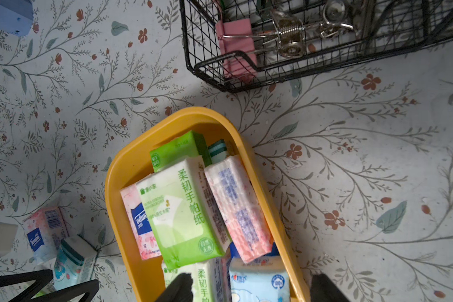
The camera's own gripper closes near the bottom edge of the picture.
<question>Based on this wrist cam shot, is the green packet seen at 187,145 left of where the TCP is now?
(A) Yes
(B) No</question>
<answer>A</answer>
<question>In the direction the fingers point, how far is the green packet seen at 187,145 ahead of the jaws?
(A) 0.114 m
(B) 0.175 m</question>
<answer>A</answer>
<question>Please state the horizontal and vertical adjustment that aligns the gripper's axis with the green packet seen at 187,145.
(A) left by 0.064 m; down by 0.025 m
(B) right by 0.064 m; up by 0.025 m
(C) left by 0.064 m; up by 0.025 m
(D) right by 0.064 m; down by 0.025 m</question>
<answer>C</answer>
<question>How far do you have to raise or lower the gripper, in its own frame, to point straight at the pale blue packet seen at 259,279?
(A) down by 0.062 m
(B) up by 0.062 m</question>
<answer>A</answer>
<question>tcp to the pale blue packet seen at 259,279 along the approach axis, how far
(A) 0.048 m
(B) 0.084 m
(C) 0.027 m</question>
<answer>A</answer>
